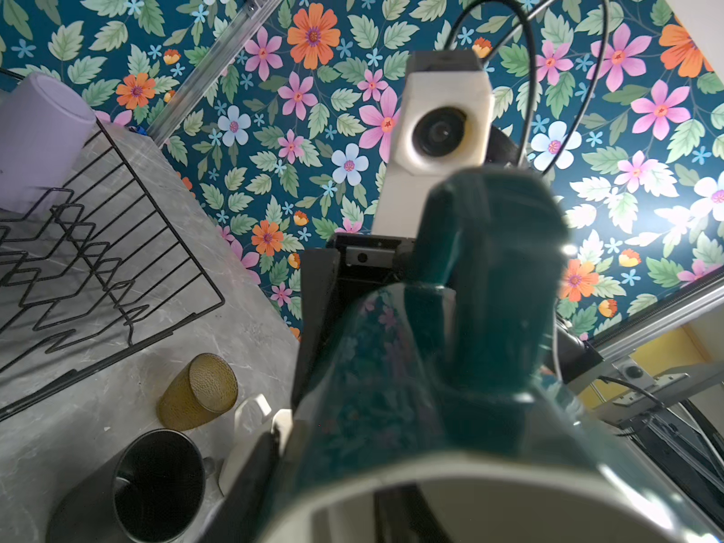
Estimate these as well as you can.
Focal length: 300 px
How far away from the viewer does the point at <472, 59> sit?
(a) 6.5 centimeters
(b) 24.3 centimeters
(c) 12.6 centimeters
c
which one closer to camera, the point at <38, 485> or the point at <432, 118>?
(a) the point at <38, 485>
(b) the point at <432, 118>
b
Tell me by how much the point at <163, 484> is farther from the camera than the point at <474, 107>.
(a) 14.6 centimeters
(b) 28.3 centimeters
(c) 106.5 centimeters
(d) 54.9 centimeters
a
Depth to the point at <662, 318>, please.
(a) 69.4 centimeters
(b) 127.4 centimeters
a
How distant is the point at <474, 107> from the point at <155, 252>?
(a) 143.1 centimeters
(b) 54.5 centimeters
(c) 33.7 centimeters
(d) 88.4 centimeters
b
